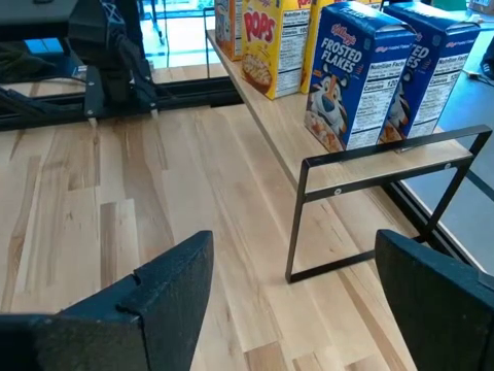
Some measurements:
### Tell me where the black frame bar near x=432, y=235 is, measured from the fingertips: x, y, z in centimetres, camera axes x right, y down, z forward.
[20.8, 4.7, 33.2]

